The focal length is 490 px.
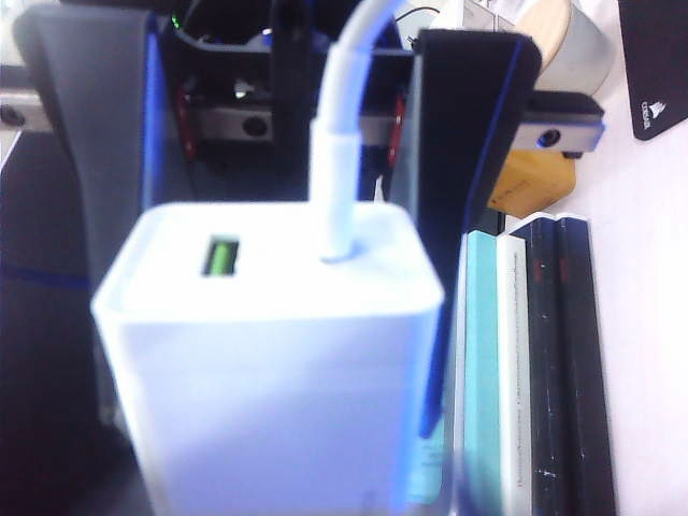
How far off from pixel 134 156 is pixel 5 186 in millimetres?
357

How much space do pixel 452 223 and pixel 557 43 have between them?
460 mm

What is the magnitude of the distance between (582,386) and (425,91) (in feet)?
1.215

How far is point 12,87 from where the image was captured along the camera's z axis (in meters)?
0.120

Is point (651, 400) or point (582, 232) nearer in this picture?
point (651, 400)

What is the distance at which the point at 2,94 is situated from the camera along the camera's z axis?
120mm

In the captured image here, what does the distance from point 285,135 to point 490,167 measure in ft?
0.181

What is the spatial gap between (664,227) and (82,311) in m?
0.462

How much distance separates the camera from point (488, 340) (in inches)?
17.15

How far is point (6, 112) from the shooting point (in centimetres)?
12.2

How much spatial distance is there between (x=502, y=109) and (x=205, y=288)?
7.9cm

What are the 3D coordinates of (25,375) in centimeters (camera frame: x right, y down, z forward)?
(-22.5, 8.0, 33.5)

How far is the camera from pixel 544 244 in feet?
1.515

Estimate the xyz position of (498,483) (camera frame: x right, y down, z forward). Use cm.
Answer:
(11.5, 17.8, 38.9)

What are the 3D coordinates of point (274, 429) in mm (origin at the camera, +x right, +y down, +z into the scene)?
(-12, 26, 74)

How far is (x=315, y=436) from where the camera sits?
75mm

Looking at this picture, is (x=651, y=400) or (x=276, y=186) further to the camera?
(x=651, y=400)

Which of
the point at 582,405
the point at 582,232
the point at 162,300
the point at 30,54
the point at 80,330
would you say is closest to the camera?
the point at 162,300

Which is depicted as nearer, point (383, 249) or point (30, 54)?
point (383, 249)

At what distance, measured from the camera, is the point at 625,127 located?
46.9 centimetres

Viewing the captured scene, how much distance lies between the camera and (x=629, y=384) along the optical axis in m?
0.391

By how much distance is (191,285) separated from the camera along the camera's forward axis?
0.212ft

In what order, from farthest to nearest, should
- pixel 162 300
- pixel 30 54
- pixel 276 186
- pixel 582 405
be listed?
pixel 582 405 > pixel 276 186 > pixel 30 54 > pixel 162 300
